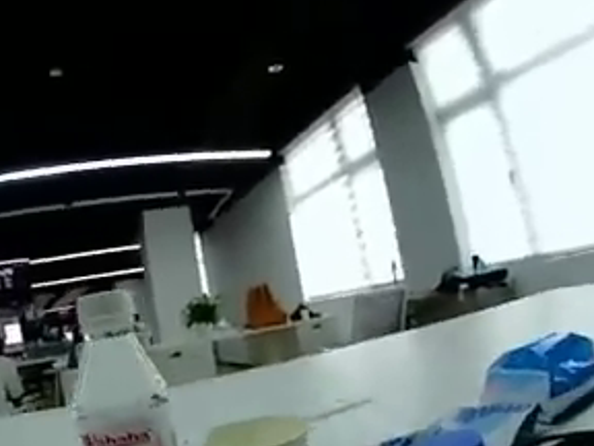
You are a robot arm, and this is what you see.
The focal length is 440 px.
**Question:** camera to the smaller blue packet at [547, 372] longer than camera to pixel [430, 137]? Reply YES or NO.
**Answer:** NO

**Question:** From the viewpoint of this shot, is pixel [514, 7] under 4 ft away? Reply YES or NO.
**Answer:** NO

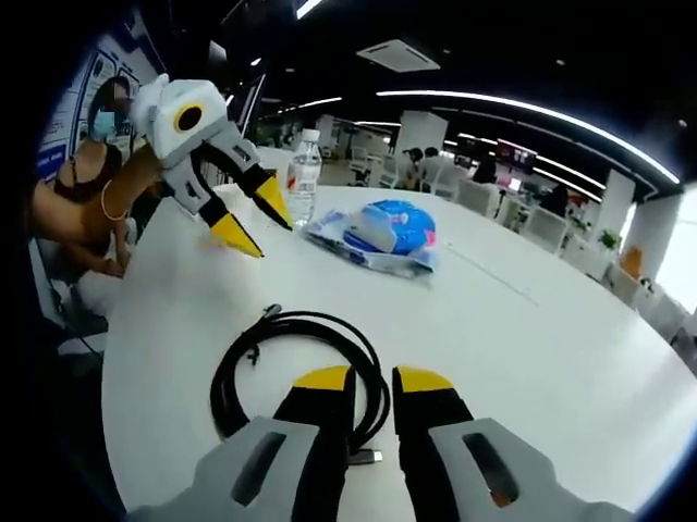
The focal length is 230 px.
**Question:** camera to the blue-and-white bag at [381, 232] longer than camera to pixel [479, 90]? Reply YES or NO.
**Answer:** NO

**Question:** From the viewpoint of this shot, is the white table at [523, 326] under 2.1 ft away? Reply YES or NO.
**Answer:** YES

